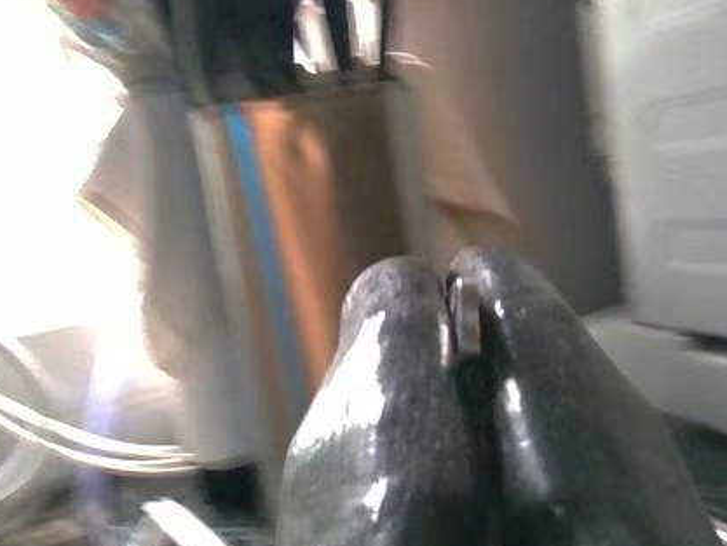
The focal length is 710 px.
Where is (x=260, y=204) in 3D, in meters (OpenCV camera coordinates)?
(-0.048, -0.031, 0.312)

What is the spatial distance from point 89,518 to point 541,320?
0.44 metres

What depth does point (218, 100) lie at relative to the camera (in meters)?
0.32

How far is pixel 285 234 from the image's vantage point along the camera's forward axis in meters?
0.31

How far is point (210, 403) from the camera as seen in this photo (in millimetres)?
404

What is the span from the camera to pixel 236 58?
319mm

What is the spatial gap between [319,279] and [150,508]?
17.6 centimetres

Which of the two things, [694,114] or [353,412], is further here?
[694,114]

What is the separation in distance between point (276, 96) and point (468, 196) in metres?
0.17

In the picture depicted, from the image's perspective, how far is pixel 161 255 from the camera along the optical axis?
1.251 ft

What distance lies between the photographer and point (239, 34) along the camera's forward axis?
318 mm

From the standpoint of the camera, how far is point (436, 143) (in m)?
0.42

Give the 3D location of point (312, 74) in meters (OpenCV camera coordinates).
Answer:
(-0.024, -0.093, 0.321)

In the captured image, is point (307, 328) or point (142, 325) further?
point (142, 325)

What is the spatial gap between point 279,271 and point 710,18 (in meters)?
0.29

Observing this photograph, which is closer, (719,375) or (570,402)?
(570,402)

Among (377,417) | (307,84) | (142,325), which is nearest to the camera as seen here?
(377,417)

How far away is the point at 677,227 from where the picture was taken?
45.9cm

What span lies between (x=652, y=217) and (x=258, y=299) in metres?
0.29

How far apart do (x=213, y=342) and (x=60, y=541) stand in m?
0.18

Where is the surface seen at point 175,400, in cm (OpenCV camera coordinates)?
(-11.4, 7.6, 40.8)

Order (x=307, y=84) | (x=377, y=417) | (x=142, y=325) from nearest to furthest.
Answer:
1. (x=377, y=417)
2. (x=307, y=84)
3. (x=142, y=325)

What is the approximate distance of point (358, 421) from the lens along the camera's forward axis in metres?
0.06
